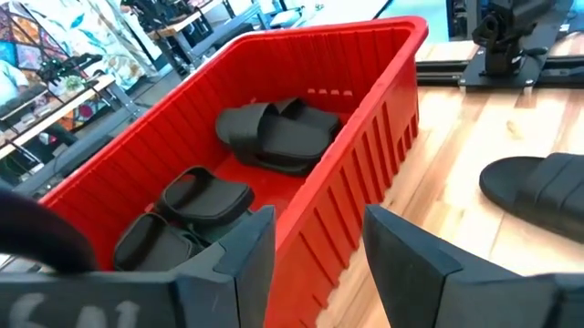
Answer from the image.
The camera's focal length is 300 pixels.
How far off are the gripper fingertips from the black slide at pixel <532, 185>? ~14.8 inches
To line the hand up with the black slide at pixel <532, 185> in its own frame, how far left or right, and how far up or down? 11.1 inches to the right, 3.5 inches down
